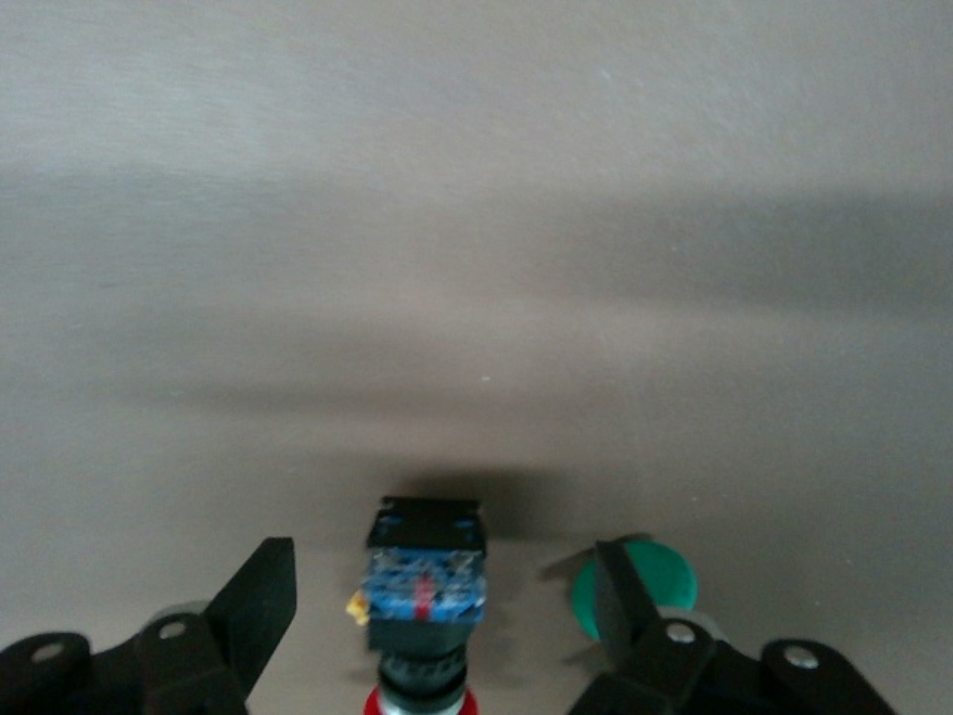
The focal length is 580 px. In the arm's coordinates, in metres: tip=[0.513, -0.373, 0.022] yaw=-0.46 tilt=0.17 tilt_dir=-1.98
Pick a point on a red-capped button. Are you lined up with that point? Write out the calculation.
Red-capped button: at (428, 590)
Going straight down, the gripper lands at: (445, 577)
Error right in the picture ~ -0.005 m
Error up in the picture ~ -0.004 m
Picture right, in the arm's axes = (cos(yaw), sin(yaw)) = (cos(-0.46), sin(-0.46)) = (0.896, -0.444)
Picture up, in the arm's axes = (-sin(yaw), cos(yaw)) = (0.444, 0.896)
Move = error right * picture right + error up * picture up = -0.005 * (0.896, -0.444) + (-0.004) * (0.444, 0.896) = (-0.006, -0.001) m
Goal = tip + move = (0.513, -0.373) + (-0.006, -0.001) = (0.507, -0.374) m
Distance to move = sqrt((-0.006)**2 + (-0.001)**2) = 0.006 m
Lined up (within 0.02 m)? 0.006 < 0.02, so yes
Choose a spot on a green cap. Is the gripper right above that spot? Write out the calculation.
Green cap: at (666, 574)
Going straight down, the gripper lands at: (445, 577)
Error right in the picture ~ 0.068 m
Error up in the picture ~ -0.007 m
Picture right, in the arm's axes = (cos(yaw), sin(yaw)) = (cos(-0.46), sin(-0.46)) = (0.896, -0.444)
Picture up, in the arm's axes = (-sin(yaw), cos(yaw)) = (0.444, 0.896)
Move = error right * picture right + error up * picture up = 0.068 * (0.896, -0.444) + (-0.007) * (0.444, 0.896) = (0.058, -0.036) m
Goal = tip + move = (0.513, -0.373) + (0.058, -0.036) = (0.571, -0.409) m
Distance to move = sqrt(0.058**2 + (-0.036)**2) = 0.068 m
Lined up (within 0.02 m)? 0.068 >= 0.02, so no
